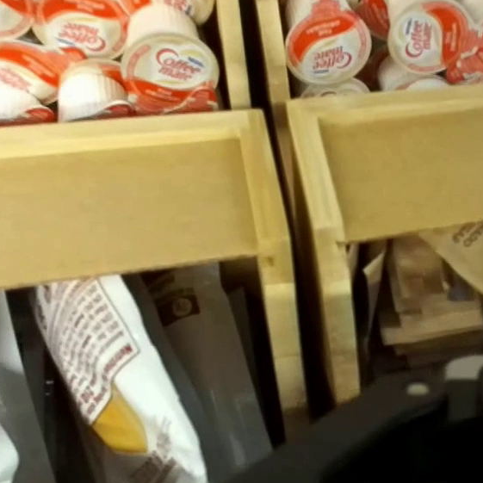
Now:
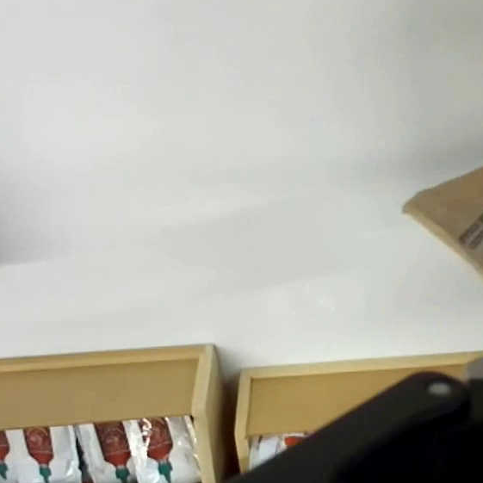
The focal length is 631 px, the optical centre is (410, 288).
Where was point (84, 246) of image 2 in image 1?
out of view
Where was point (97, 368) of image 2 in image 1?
out of view
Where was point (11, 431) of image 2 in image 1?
out of view
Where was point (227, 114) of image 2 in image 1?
out of view
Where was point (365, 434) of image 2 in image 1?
on the gripper
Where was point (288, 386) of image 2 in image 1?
out of view
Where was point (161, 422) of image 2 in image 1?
out of view
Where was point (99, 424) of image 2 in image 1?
out of view
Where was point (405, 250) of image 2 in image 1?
out of view
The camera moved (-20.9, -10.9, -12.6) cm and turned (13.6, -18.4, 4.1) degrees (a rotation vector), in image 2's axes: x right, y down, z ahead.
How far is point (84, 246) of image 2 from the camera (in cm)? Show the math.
Same point in image 1: out of view, so can't triangulate
Depth by eye ≈ 34.8 cm
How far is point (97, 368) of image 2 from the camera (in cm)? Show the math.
Same point in image 1: out of view, so can't triangulate
Depth by eye ≈ 39.6 cm
